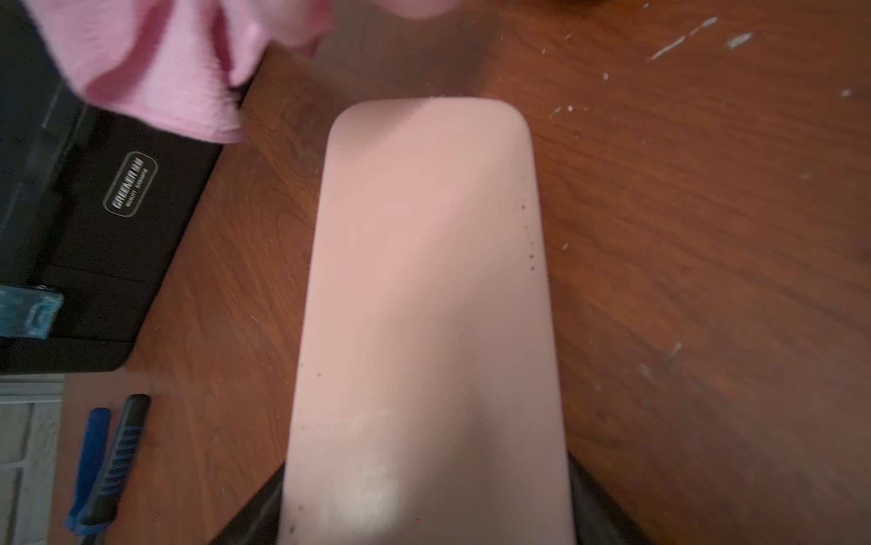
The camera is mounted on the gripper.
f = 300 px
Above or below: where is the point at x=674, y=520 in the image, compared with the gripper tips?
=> The point at x=674, y=520 appears below the gripper tips in the image.
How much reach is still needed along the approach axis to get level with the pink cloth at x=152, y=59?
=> Around 6.9cm to go.
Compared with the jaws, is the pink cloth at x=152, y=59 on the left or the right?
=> Left!
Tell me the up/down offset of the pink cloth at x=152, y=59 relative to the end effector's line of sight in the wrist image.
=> Approximately 10.4cm up.
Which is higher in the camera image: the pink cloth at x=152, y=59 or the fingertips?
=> The pink cloth at x=152, y=59 is higher in the camera image.
